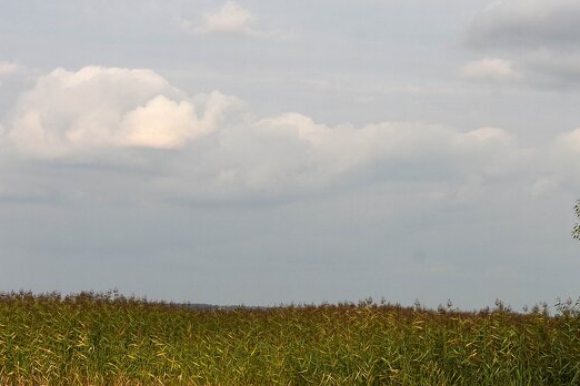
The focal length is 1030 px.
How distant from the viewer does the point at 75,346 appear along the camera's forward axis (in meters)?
30.3

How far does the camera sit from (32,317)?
3256 cm

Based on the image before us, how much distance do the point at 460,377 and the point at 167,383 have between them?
8679mm

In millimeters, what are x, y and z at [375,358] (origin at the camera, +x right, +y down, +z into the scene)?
(2147, 4197, 25636)

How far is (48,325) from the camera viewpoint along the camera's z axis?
3171 cm

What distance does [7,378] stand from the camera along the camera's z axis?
3035 cm

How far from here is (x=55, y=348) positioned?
101ft

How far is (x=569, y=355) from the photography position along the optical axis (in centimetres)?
2434

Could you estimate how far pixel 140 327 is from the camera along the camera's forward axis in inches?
1295

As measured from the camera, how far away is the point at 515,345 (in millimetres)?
24715

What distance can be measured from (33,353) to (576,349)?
620 inches

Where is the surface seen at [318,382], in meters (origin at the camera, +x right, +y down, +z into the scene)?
(0.74, 4.91, 26.38)

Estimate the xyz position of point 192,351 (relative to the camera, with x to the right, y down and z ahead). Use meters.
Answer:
(-2.77, 4.55, 29.50)

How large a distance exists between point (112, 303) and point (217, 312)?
4359 mm

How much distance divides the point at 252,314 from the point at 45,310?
7508 mm

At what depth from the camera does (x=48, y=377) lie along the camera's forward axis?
29.9m
